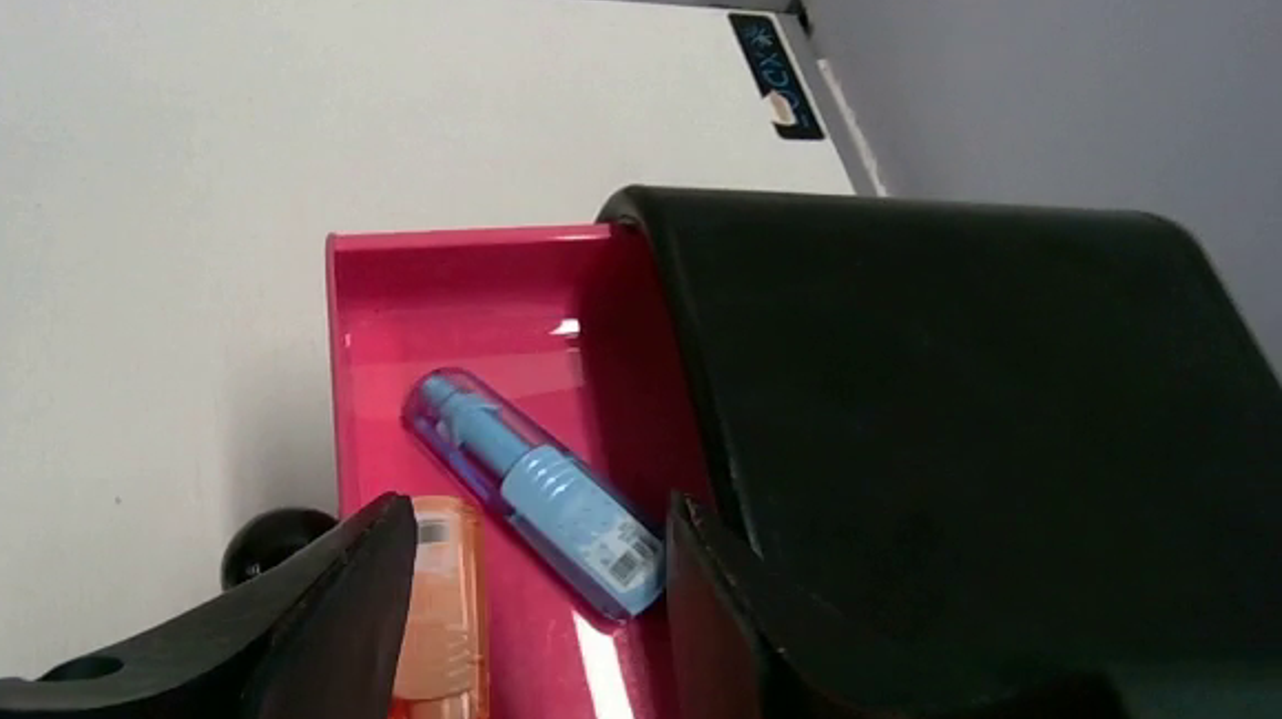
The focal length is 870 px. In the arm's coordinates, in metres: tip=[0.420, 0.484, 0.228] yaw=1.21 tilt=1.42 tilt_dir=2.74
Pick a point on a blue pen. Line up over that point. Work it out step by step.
Blue pen: at (530, 492)
Going straight down, the gripper lands at: (470, 622)
Error right in the image ≈ 0.012 m
Error up in the image ≈ 0.034 m
Image right, in the arm's axes = (cos(yaw), sin(yaw)) = (cos(1.21), sin(1.21)) = (0.353, 0.936)
Image up, in the arm's axes = (-sin(yaw), cos(yaw)) = (-0.936, 0.353)
Move = error right × image right + error up × image up = 0.012 × (0.353, 0.936) + 0.034 × (-0.936, 0.353) = (-0.028, 0.023) m
New position = tip + move = (0.420, 0.484) + (-0.028, 0.023) = (0.392, 0.507) m
Distance to move = √((-0.028)² + 0.023²) = 0.036 m
Lined up to begin with (within 0.02 m)? 0.036 ≥ 0.02, so no
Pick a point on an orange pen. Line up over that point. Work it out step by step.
Orange pen: at (430, 695)
Going straight down, the gripper lands at: (470, 622)
Error right in the image ≈ -0.009 m
Error up in the image ≈ -0.017 m
Image right, in the arm's axes = (cos(yaw), sin(yaw)) = (cos(1.21), sin(1.21)) = (0.353, 0.936)
Image up, in the arm's axes = (-sin(yaw), cos(yaw)) = (-0.936, 0.353)
Move = error right × image right + error up × image up = -0.009 × (0.353, 0.936) + (-0.017) × (-0.936, 0.353) = (0.013, -0.014) m
New position = tip + move = (0.420, 0.484) + (0.013, -0.014) = (0.433, 0.470) m
Distance to move = √(0.013² + (-0.014)²) = 0.019 m
Lined up to begin with (within 0.02 m)? 0.019 < 0.02, so yes
